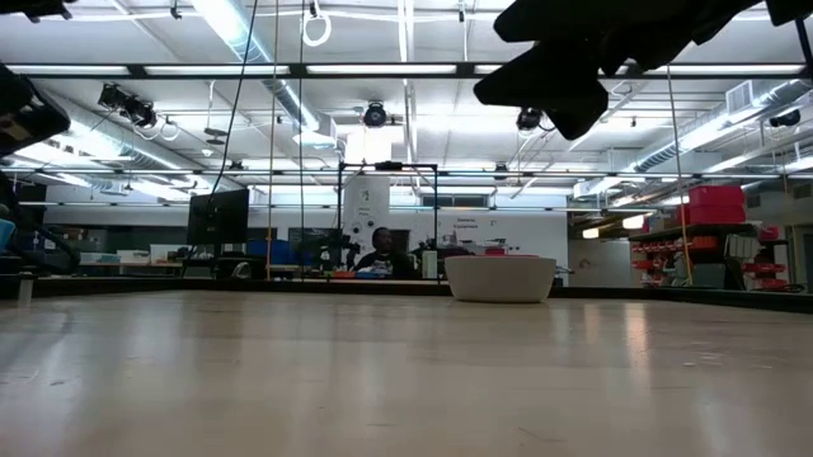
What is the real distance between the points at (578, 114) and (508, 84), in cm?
5.6
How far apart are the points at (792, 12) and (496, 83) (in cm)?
19.2
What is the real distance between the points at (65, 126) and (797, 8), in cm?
46.7
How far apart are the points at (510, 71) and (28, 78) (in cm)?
28.7
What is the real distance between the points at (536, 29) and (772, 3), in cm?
19.8
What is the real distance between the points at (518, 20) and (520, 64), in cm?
5.6
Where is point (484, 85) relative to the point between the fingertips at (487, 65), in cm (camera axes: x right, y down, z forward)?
0.3, 0.2, 2.1
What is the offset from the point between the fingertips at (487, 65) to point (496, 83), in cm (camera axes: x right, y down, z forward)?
0.9, 0.1, 2.2
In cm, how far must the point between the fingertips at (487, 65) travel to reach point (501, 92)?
2.4
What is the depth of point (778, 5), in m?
0.252
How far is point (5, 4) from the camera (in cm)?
23.2
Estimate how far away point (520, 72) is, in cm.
22.5
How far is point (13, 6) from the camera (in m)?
0.244
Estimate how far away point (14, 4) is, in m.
0.233
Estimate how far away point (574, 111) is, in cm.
24.1
